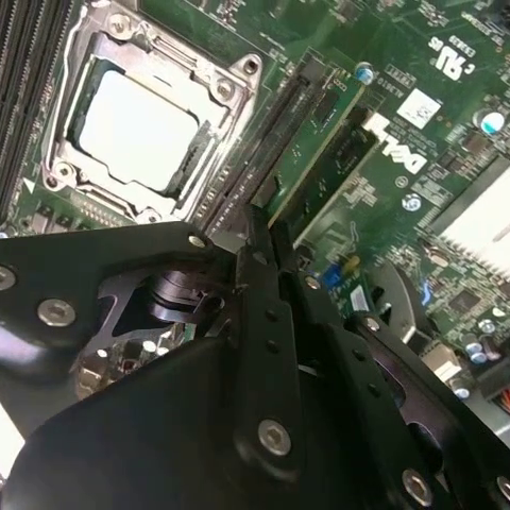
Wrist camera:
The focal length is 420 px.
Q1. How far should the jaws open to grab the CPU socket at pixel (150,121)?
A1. 7.6 cm

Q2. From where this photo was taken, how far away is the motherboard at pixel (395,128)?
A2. 17.5 cm

